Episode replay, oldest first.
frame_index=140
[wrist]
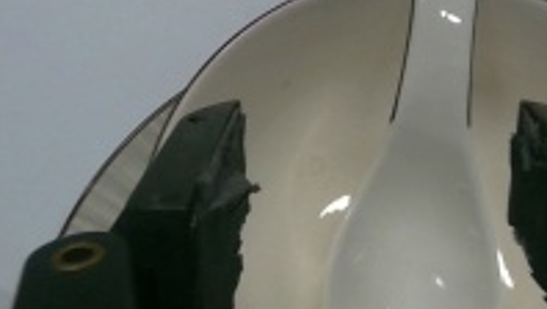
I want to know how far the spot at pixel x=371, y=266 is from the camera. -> From the lens, the spot at pixel x=371, y=266 is about 6.3 in away.
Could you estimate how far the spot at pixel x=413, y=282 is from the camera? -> In camera coordinates, the spot at pixel x=413, y=282 has a depth of 6.2 in.
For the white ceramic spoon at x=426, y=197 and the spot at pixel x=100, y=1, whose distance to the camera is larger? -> Of the white ceramic spoon at x=426, y=197 and the spot at pixel x=100, y=1, the camera is farther from the spot at pixel x=100, y=1.
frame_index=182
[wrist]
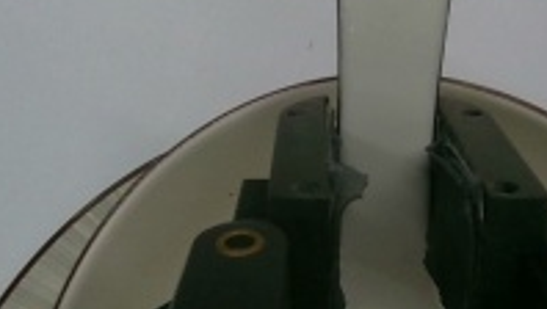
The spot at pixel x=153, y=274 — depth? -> The depth of the spot at pixel x=153, y=274 is 3.8 in.
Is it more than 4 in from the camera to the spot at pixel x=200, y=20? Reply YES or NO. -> YES
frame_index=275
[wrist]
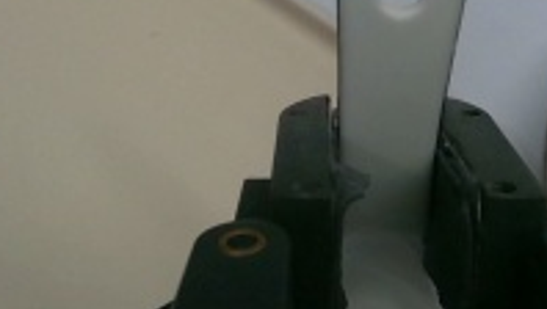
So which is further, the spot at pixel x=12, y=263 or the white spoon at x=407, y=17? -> Of the spot at pixel x=12, y=263 and the white spoon at x=407, y=17, the one farther from the camera is the spot at pixel x=12, y=263.
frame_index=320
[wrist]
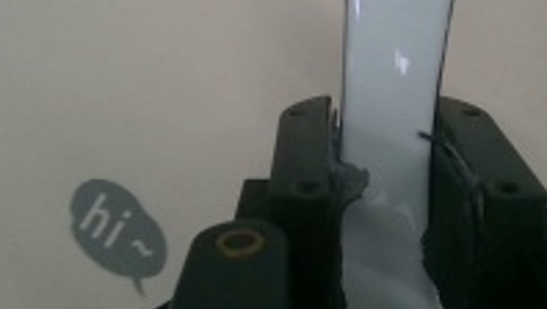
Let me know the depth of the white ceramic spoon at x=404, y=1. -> Looking through the camera, the white ceramic spoon at x=404, y=1 is about 3.2 in away.
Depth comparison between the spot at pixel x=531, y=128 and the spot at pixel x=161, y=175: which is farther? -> Seen from the camera, of the spot at pixel x=531, y=128 and the spot at pixel x=161, y=175 the further one is the spot at pixel x=161, y=175.
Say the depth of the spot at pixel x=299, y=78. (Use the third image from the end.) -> The depth at the spot at pixel x=299, y=78 is 7.8 in.
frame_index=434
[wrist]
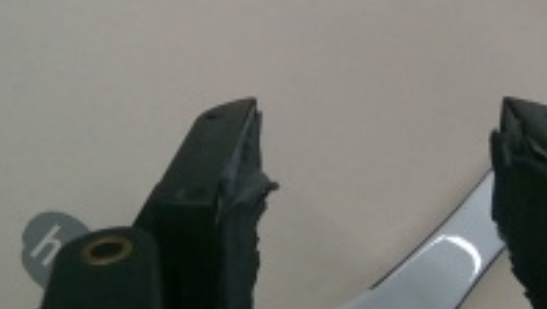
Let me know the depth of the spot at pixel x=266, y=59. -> In camera coordinates, the spot at pixel x=266, y=59 has a depth of 7.5 in.
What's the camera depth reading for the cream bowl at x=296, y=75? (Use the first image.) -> Looking through the camera, the cream bowl at x=296, y=75 is about 5.8 in away.
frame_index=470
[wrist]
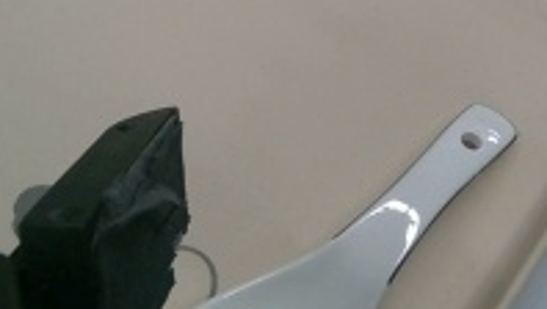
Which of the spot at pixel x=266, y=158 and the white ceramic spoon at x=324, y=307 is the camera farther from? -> Between the spot at pixel x=266, y=158 and the white ceramic spoon at x=324, y=307, the more distant from the lens is the spot at pixel x=266, y=158.
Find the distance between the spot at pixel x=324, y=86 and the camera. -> The distance from the camera to the spot at pixel x=324, y=86 comes out to 7.9 in.
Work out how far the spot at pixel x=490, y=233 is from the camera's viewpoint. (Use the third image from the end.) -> The camera sees the spot at pixel x=490, y=233 at a depth of 2.9 in.
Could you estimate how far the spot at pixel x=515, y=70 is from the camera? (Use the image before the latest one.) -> The estimated depth of the spot at pixel x=515, y=70 from the camera is 7.0 in.
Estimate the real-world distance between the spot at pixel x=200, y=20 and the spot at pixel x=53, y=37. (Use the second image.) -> The estimated distance from the spot at pixel x=53, y=37 to the spot at pixel x=200, y=20 is 2.0 in.
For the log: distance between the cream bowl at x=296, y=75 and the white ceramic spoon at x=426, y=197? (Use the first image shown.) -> Between the cream bowl at x=296, y=75 and the white ceramic spoon at x=426, y=197, the distance is 1.8 in.
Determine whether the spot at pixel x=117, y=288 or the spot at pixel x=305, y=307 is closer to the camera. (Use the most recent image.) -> Comparing how far the spot at pixel x=117, y=288 and the spot at pixel x=305, y=307 are from the camera, the nearer is the spot at pixel x=117, y=288.
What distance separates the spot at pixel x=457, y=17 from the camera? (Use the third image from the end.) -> The spot at pixel x=457, y=17 appears at a camera distance of 5.5 in.
